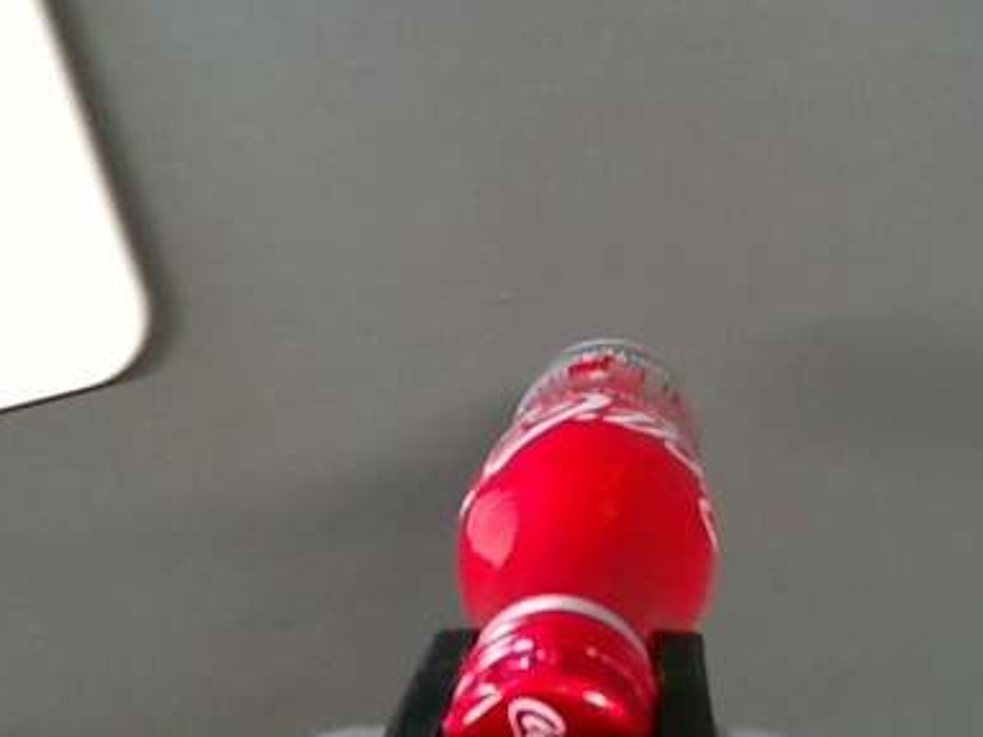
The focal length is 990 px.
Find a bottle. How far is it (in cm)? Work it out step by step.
Pixel: (589, 540)
Edge pixels: (463, 592), (699, 611)
Span in the image = sqrt((699 - 463)**2 + (611 - 592)**2) = 237 px
Real span ~ 3.9 cm
Distance = focal length * real span / span in the image = 990 * 3.9 / 237 = 16.3 cm
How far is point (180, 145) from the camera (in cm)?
41.4
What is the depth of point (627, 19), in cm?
40.2
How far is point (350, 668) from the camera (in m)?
0.46
